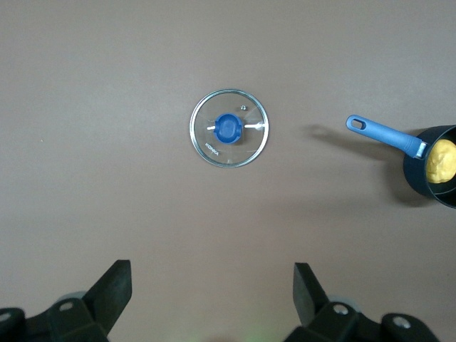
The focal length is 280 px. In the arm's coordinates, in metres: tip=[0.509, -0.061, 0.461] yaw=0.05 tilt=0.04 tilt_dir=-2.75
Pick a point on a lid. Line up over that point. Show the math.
Lid: at (229, 127)
Where the gripper would land: (233, 180)
Gap right in the image ≈ -0.004 m
Gap up in the image ≈ 0.115 m
Image right, in the arm's axes = (cos(yaw), sin(yaw)) = (cos(0.05), sin(0.05)) = (0.999, 0.050)
Image up, in the arm's axes = (-sin(yaw), cos(yaw)) = (-0.050, 0.999)
Move = gap right × image right + gap up × image up = -0.004 × (0.999, 0.050) + 0.115 × (-0.050, 0.999) = (-0.010, 0.115) m
Goal = tip + move = (0.509, -0.061) + (-0.010, 0.115) = (0.499, 0.054) m
Length of the move = √((-0.010)² + 0.115²) = 0.115 m
Lined up to begin with (within 0.02 m)? 0.115 ≥ 0.02, so no
